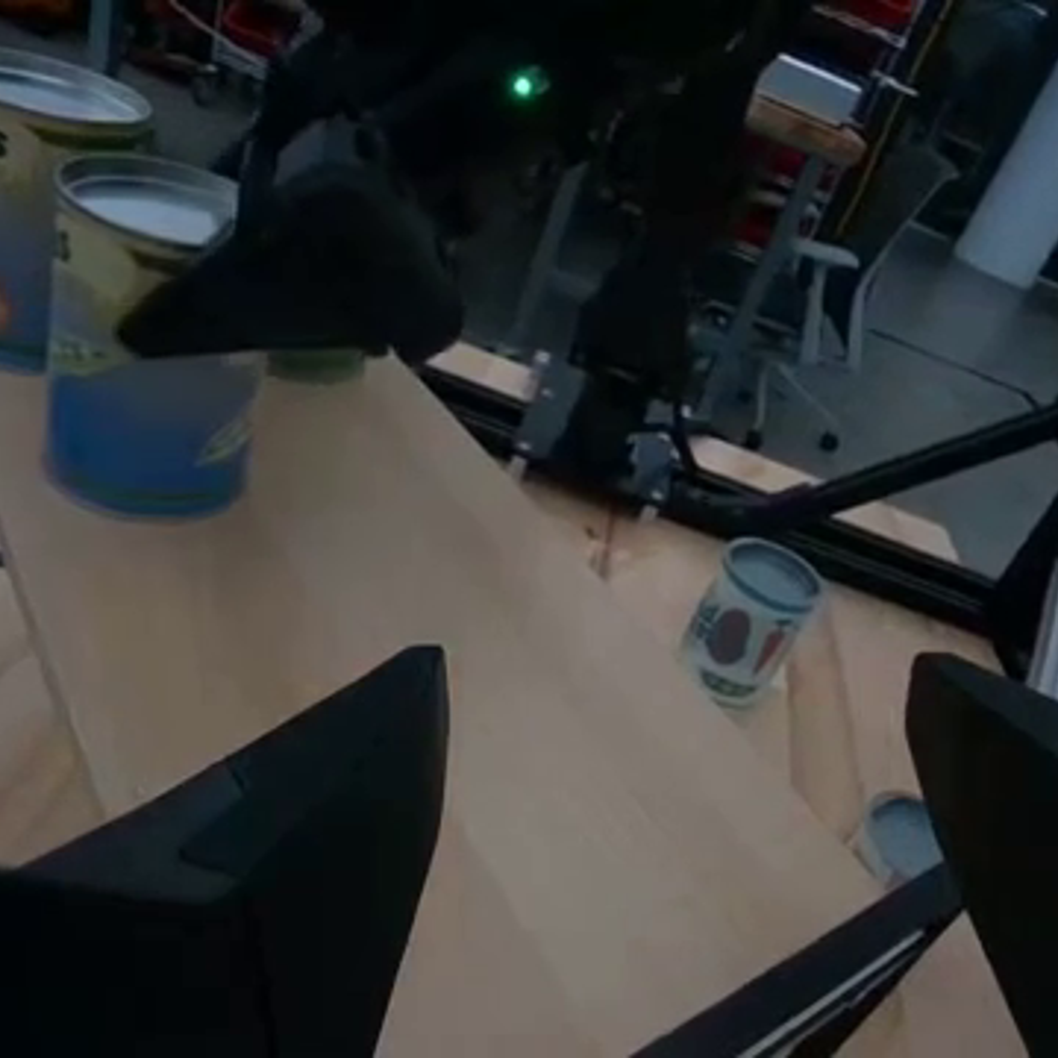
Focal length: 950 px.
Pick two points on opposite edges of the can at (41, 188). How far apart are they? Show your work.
True size ~ 11.0 cm
Edge pixels: (41, 57), (41, 368)
Size in the image = 368 - 57 = 311 px
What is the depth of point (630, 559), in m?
0.69
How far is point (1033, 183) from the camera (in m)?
4.93
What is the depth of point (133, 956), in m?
0.05
